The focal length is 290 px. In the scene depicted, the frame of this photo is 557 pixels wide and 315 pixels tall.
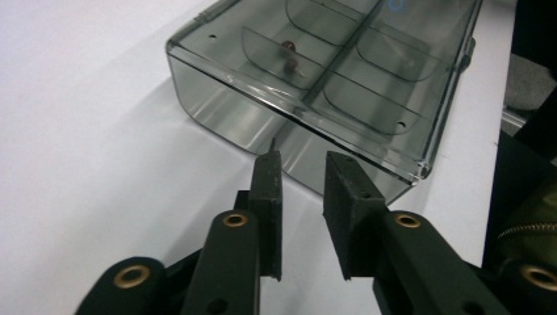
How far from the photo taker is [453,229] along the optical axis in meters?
0.15

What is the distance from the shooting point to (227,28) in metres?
0.16

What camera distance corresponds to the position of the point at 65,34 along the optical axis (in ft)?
0.62

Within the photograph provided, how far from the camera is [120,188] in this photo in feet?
0.46

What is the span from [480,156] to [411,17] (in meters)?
0.12

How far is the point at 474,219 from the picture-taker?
160 mm

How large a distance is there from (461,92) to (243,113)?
179 mm

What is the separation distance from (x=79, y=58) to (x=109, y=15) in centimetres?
4.8

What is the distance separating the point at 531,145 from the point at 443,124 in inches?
16.76

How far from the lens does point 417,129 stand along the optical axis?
143mm

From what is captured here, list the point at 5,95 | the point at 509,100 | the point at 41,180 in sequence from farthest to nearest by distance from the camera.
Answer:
the point at 509,100
the point at 5,95
the point at 41,180

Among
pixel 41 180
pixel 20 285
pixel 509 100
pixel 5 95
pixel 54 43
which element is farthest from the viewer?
pixel 509 100

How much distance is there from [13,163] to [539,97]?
174.7 cm

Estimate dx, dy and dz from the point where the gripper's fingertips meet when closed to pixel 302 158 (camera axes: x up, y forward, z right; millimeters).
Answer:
(7, 22, 2)

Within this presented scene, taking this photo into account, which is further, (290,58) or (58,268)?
(290,58)

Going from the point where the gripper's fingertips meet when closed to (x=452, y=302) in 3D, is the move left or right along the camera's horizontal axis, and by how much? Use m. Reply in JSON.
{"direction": "right", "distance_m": 0.019}

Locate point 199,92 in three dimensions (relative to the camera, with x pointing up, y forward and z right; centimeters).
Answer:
(3.2, 13.9, -3.9)

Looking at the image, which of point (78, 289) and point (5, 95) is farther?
point (5, 95)

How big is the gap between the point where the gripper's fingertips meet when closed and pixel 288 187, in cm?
4.2

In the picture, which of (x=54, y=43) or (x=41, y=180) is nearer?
(x=41, y=180)

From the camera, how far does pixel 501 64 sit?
0.24 meters

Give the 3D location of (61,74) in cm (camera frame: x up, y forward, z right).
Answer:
(5.1, 17.2, -13.2)

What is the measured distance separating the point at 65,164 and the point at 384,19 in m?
0.25

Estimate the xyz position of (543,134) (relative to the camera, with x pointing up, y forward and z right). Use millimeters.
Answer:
(34, 408, 381)

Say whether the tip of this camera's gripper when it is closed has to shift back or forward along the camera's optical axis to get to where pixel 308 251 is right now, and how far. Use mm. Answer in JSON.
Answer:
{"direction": "forward", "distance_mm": 25}

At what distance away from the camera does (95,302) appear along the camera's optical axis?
50 millimetres

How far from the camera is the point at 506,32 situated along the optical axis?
272 mm
